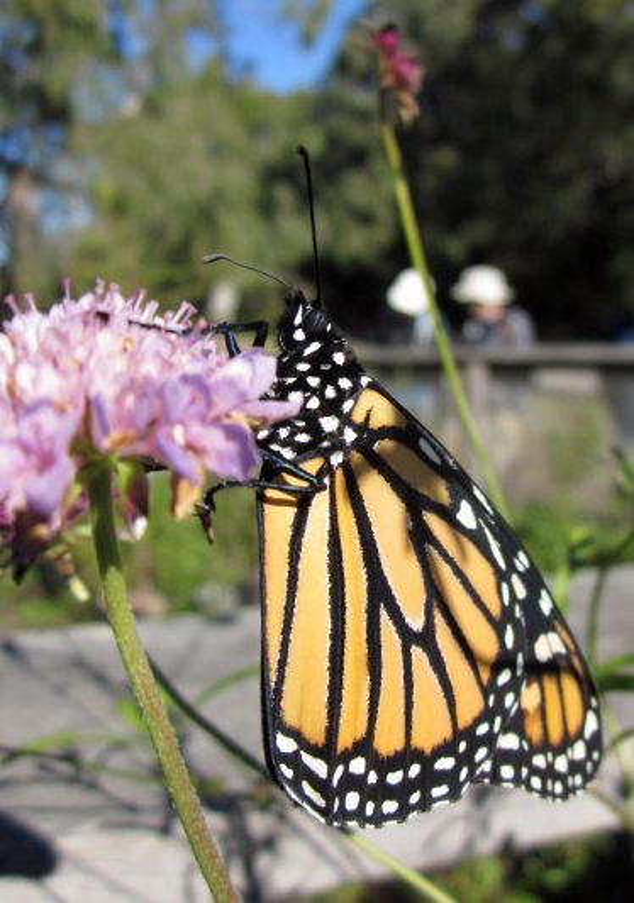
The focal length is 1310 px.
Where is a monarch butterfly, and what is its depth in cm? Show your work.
Location: (400, 612)
Edges: (289, 297), (467, 785)
Apparent span = sqrt((467 - 289)^2 + (785 - 297)^2) = 519 px
True span: about 4.9 cm
Distance from the camera = focal length * true span / apparent span = 1310 * 4.9 / 519 = 12.4 cm
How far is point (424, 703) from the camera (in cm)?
12.5
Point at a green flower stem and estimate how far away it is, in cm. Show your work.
Location: (436, 315)
Edges: (382, 119), (507, 519)
Apparent span = sqrt((507 - 382)^2 + (519 - 119)^2) = 419 px
True span: about 4.4 cm
Distance from the camera = focal length * true span / apparent span = 1310 * 4.4 / 419 = 13.8 cm
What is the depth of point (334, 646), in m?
0.121
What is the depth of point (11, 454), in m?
0.083
